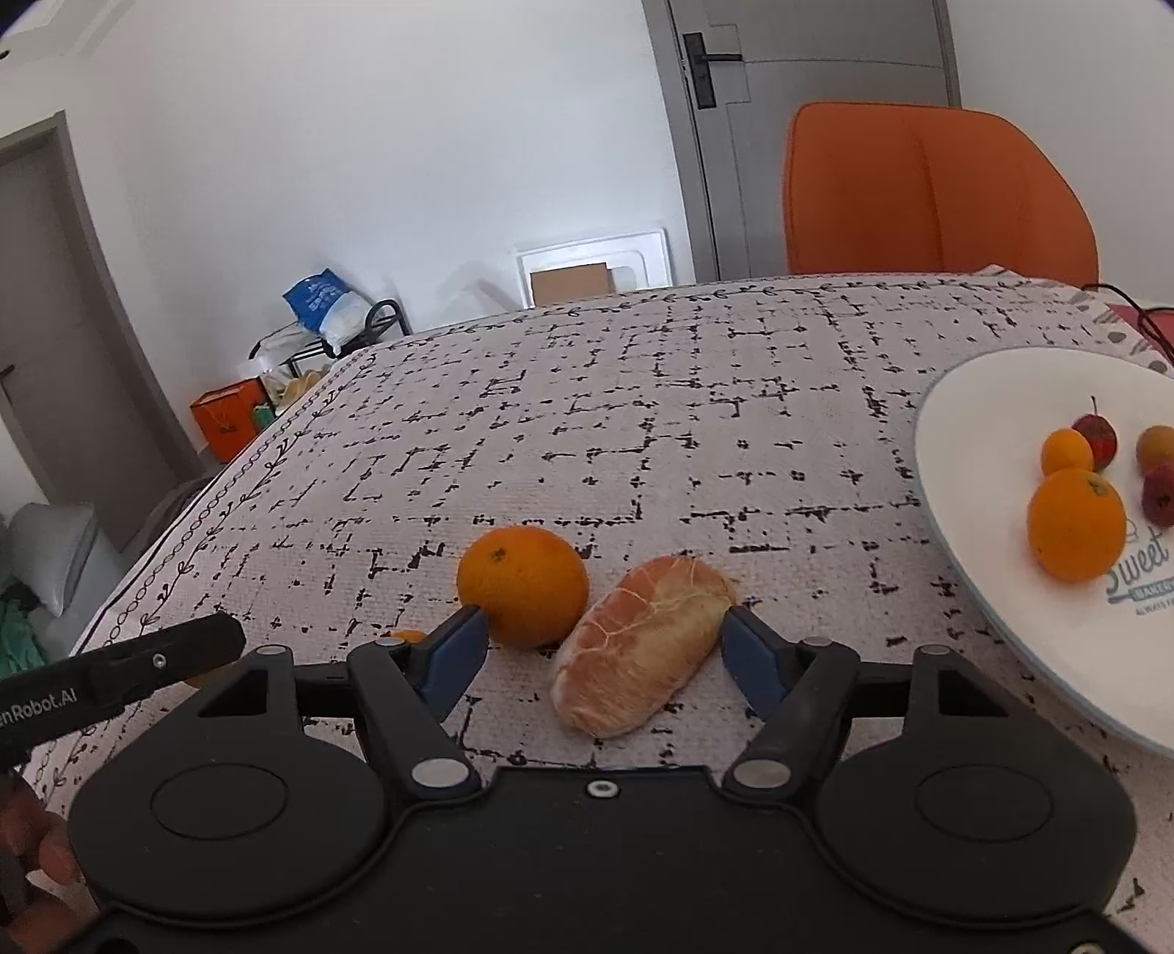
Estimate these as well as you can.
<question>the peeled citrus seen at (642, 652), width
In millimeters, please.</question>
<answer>36mm.</answer>
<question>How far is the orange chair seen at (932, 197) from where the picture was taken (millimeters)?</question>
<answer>542mm.</answer>
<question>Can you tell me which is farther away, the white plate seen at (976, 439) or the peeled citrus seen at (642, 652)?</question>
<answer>The white plate.</answer>
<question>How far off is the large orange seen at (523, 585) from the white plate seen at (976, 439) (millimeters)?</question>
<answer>171mm.</answer>
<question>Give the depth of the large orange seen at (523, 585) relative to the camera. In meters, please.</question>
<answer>0.160m.</answer>
